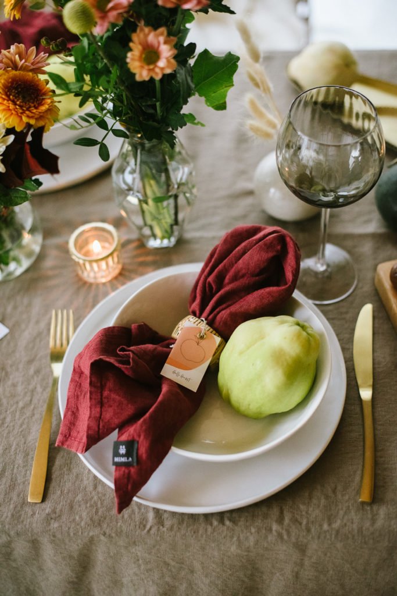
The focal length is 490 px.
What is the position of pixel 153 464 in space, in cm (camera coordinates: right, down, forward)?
(-4, 15, 45)

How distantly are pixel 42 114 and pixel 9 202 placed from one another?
126 mm

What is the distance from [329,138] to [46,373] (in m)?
0.48

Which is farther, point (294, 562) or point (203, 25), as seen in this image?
point (203, 25)

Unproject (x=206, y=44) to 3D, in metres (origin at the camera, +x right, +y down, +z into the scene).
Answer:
(0.02, -0.62, 1.20)

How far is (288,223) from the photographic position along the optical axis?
2.52ft

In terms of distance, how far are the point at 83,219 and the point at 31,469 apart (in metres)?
0.40

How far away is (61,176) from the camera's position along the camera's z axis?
2.66ft

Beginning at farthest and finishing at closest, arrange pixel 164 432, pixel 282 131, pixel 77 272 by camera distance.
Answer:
pixel 77 272 → pixel 282 131 → pixel 164 432

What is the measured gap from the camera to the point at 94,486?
0.54 m

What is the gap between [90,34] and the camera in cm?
43

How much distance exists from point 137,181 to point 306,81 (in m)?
0.42

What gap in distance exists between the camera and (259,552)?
50 cm

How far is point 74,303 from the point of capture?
0.71 meters

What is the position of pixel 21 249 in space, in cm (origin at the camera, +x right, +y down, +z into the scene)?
(-26, -7, 73)

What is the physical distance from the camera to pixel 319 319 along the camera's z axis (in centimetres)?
57

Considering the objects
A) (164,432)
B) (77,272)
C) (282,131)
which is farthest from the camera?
(77,272)

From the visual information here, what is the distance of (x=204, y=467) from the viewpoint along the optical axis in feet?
1.71

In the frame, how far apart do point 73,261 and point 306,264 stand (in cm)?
35

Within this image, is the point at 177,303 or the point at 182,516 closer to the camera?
the point at 182,516

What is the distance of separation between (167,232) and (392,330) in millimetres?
341

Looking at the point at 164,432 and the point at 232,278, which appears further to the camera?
the point at 232,278

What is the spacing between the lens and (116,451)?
0.46 metres
